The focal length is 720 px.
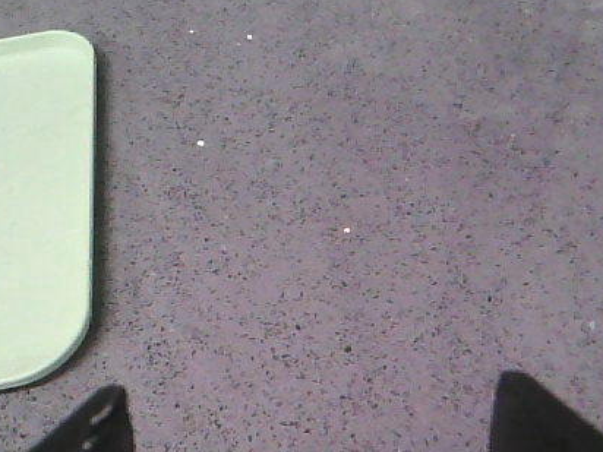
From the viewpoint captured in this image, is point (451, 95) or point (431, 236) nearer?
point (431, 236)

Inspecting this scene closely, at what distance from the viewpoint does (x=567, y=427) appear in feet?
0.304

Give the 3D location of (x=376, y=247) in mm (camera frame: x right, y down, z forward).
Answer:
(39, 11, 374)

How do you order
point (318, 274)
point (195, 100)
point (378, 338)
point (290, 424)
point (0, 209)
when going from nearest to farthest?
point (290, 424) < point (378, 338) < point (318, 274) < point (0, 209) < point (195, 100)

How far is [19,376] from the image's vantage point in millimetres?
335

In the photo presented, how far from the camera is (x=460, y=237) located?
0.373 metres

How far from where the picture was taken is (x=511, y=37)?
46.6 cm

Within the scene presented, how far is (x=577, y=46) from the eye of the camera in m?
0.454

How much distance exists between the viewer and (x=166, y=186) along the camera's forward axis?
416 millimetres

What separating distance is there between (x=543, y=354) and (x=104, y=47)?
1.153 feet

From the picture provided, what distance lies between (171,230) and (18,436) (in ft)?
0.420

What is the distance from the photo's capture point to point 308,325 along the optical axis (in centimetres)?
35.0

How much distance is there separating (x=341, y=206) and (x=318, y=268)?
42mm

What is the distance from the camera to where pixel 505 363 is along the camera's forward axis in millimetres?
328

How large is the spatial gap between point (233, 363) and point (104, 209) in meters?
0.128

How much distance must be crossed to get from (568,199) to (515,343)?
9.3 centimetres

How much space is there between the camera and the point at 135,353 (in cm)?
35.0

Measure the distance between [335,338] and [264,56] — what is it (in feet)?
0.717

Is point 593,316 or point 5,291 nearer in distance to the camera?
point 593,316

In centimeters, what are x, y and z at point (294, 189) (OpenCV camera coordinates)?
(-0.4, -2.1, 40.5)

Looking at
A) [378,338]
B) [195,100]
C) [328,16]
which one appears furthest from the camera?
[328,16]

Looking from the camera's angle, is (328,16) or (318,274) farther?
(328,16)

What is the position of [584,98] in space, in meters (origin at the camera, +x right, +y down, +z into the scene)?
(0.166, -0.075, 0.425)
